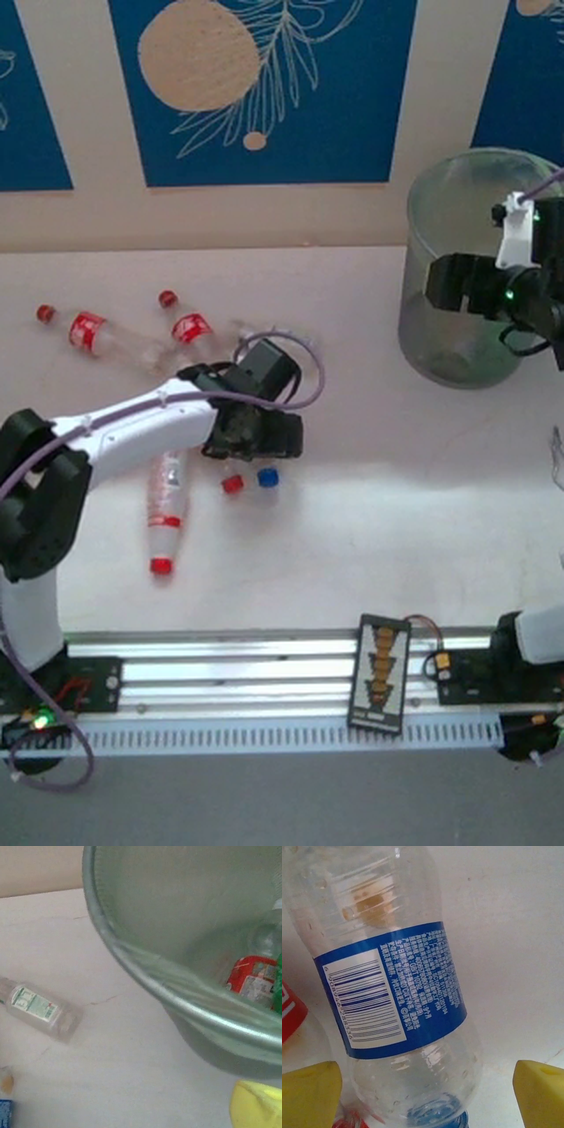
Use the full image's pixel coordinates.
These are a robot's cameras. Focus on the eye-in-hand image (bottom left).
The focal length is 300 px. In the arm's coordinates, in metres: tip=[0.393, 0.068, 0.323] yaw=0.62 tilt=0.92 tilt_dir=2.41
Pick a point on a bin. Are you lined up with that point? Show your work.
Bin: at (183, 990)
Going straight down, the gripper lands at: (178, 1115)
Offset right in the picture ≈ 0.025 m
Offset up in the picture ≈ 0.046 m
Picture right, in the arm's axes = (cos(yaw), sin(yaw)) = (cos(0.62), sin(0.62)) = (0.814, 0.581)
Picture up, in the arm's axes = (-sin(yaw), cos(yaw)) = (-0.581, 0.814)
Move = offset right × picture right + offset up × picture up = 0.025 × (0.814, 0.581) + 0.046 × (-0.581, 0.814) = (-0.006, 0.052) m
Target = tip + move = (0.393, 0.068) + (-0.006, 0.052) = (0.387, 0.120) m
Length of the move = √((-0.006)² + 0.052²) = 0.052 m
Lined up (within 0.02 m)? 0.052 ≥ 0.02, so no
